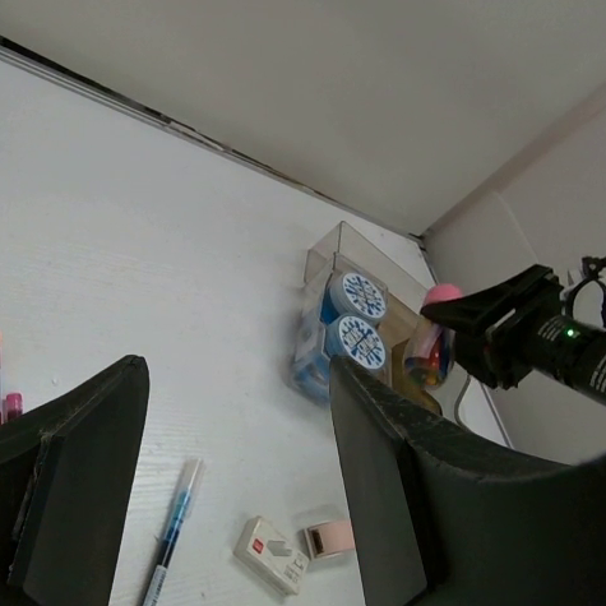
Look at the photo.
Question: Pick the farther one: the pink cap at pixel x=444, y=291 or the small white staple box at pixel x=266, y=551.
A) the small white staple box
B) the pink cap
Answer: B)

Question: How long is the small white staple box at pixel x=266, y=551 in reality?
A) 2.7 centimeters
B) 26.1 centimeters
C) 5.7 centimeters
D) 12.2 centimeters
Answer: C)

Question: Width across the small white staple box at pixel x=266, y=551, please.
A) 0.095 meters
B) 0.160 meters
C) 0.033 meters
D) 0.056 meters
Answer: C)

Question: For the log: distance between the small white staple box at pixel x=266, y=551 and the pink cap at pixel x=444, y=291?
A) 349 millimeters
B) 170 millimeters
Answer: A)

